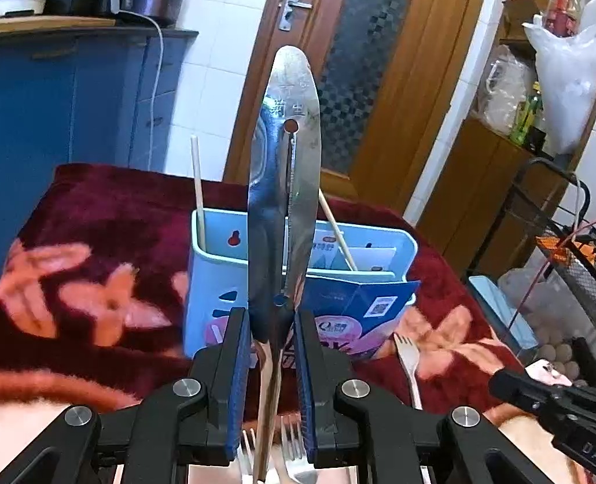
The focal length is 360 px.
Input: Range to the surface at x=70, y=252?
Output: 310 millimeters.
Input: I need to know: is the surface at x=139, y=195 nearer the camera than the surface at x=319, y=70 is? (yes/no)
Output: Yes.
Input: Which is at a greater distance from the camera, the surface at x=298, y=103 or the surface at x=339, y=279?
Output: The surface at x=339, y=279.
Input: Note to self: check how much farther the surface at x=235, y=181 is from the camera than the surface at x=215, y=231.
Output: 1337 millimeters.
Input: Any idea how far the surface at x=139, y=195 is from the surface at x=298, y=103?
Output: 404 millimeters.
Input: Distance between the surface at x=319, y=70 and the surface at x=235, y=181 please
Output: 629 millimeters.
